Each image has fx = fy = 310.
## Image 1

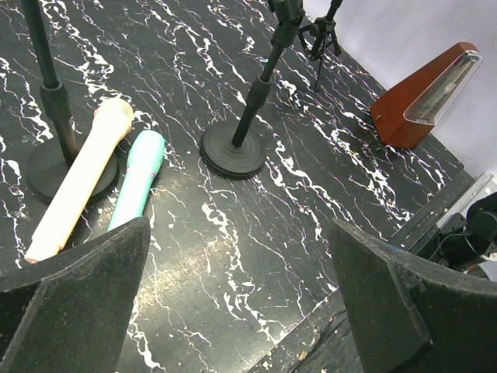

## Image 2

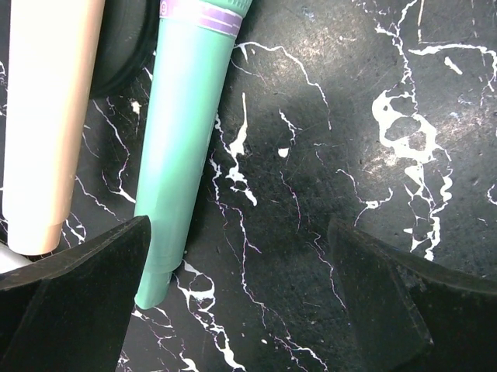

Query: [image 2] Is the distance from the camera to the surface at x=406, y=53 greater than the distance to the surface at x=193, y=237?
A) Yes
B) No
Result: B
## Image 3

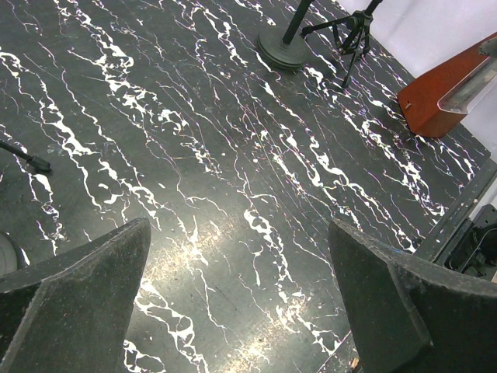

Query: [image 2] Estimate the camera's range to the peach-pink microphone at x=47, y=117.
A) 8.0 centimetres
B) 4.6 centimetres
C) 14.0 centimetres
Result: C
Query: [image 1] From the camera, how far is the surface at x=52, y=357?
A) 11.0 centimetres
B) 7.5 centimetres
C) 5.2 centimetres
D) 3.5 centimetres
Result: B
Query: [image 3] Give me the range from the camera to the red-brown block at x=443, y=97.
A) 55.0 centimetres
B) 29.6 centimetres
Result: A
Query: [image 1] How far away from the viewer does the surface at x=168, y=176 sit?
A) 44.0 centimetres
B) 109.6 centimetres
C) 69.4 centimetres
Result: A
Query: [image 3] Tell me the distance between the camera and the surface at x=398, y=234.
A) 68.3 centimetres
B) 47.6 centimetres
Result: B
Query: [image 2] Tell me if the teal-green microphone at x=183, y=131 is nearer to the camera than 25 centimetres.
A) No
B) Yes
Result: B
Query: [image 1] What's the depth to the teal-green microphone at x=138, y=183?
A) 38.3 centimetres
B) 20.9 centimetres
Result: A
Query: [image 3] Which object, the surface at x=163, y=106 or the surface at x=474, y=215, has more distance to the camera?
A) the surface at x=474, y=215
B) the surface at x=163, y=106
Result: A
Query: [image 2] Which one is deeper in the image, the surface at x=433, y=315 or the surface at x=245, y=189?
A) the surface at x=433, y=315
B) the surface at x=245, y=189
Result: B
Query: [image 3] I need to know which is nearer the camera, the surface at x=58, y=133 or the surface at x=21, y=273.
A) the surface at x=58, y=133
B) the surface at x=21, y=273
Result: B
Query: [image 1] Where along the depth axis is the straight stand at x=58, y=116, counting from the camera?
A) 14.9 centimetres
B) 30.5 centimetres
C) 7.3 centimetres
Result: B
